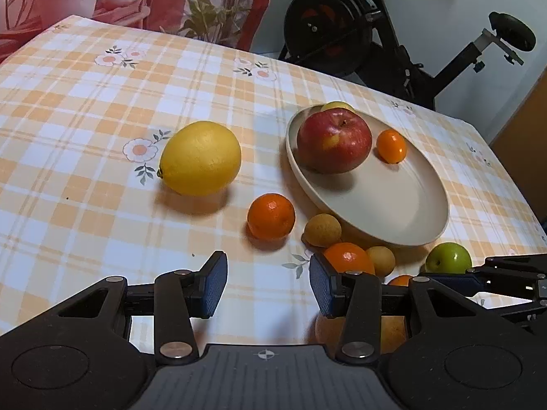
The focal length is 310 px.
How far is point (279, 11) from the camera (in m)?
1.449
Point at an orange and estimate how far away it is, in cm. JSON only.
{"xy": [272, 216], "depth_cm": 21.6}
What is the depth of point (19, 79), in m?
0.262
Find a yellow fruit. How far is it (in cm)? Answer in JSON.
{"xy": [200, 160], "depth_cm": 20.7}
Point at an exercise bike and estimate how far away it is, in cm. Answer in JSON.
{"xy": [331, 22], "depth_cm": 124.3}
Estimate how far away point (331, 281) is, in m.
0.108
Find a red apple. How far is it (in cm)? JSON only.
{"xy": [334, 142], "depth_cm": 26.2}
